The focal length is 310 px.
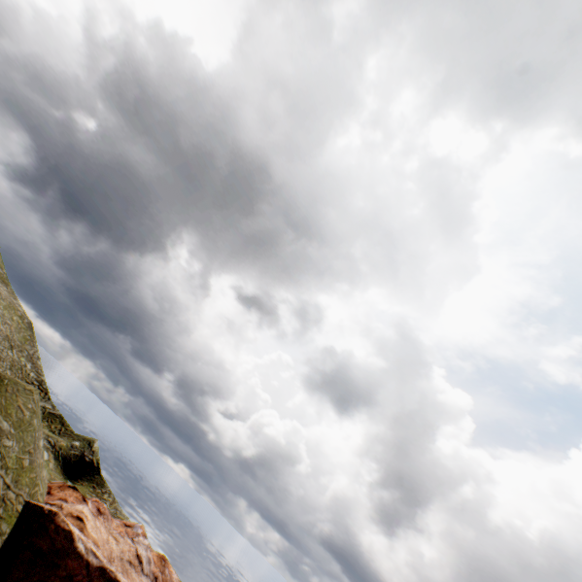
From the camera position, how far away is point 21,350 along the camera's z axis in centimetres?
5050

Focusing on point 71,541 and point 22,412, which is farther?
point 22,412

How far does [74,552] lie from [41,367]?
4097 centimetres

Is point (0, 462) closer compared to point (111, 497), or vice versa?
point (0, 462)

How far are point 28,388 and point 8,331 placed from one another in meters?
30.3

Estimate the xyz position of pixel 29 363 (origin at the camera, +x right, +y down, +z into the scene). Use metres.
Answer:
(-43.02, 12.16, 50.66)

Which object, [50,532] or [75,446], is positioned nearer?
[50,532]

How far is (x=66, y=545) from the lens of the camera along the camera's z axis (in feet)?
73.0

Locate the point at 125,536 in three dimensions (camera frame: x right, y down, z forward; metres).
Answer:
(-16.94, 25.26, 31.09)

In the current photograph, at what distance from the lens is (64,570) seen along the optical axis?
21452mm

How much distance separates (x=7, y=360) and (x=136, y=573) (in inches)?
1412

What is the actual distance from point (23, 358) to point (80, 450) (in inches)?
784

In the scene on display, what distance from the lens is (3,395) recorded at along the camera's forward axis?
986 inches

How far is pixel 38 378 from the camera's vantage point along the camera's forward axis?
50.2m

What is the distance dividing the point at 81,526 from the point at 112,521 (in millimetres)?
7768

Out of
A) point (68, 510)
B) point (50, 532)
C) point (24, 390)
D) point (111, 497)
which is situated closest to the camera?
point (50, 532)

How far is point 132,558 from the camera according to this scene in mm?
29643

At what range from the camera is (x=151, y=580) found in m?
31.8

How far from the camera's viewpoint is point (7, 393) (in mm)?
25442

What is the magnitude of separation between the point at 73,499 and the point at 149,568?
12.3 metres

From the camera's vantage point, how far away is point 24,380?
47489 mm

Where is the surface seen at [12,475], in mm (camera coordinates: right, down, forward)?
(-20755, 13803, 22683)

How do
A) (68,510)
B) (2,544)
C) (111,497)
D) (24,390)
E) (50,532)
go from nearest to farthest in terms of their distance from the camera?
(2,544) < (50,532) < (68,510) < (24,390) < (111,497)
